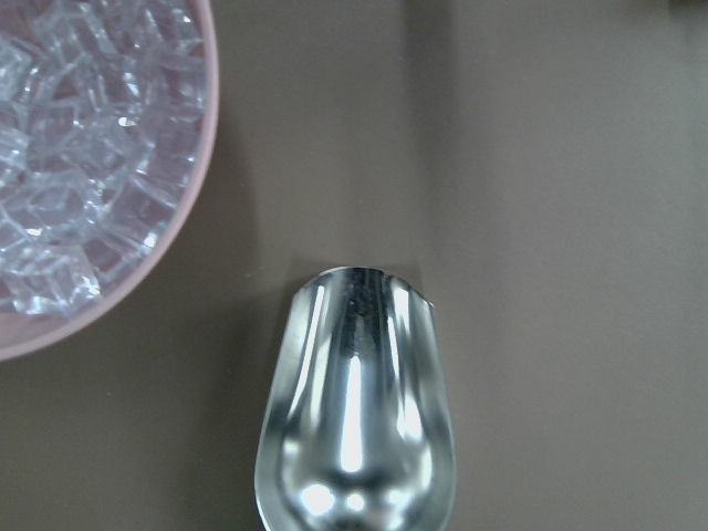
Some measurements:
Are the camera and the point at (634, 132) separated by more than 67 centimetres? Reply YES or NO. NO
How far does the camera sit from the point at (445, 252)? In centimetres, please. 28.2 centimetres
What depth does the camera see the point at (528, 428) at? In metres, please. 0.298 metres
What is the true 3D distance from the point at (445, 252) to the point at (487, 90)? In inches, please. 3.5 inches
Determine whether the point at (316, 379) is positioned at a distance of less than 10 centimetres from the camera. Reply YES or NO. NO
